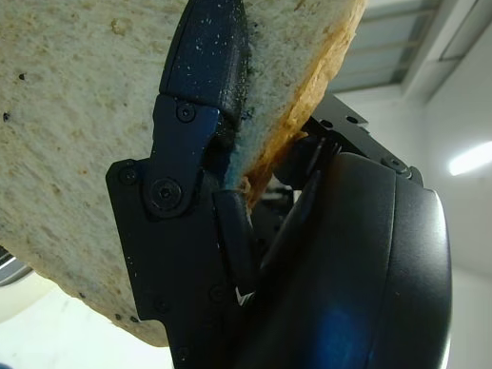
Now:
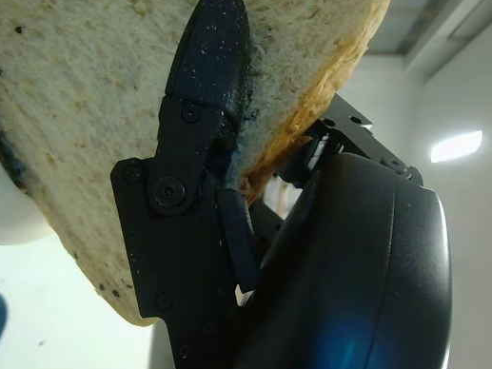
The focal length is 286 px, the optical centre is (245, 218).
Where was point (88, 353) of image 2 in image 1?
out of view
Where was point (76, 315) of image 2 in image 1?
out of view
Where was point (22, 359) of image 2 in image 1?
out of view
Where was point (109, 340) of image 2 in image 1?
out of view
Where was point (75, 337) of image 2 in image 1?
out of view
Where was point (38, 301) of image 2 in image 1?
out of view
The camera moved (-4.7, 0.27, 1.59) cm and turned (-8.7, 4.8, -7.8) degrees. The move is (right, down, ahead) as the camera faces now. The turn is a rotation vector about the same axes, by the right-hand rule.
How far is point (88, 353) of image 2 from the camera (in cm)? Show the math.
In image 1: out of view, so can't triangulate
Depth by eye: about 41.4 cm
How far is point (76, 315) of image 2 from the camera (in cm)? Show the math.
In image 1: out of view, so can't triangulate
Depth by eye: about 38.1 cm
